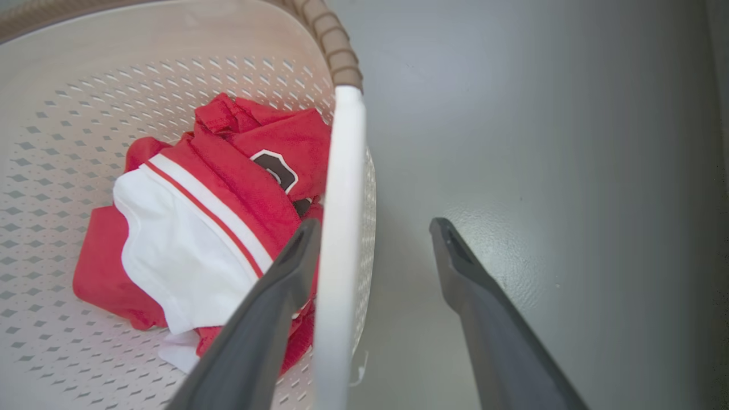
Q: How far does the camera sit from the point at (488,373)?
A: 6.3cm
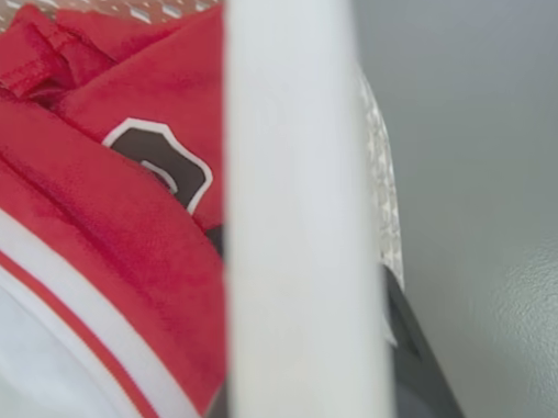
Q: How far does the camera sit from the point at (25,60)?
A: 18.4cm
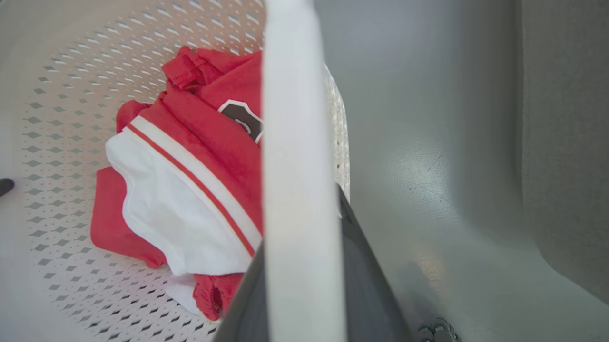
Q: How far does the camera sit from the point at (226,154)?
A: 15.0cm
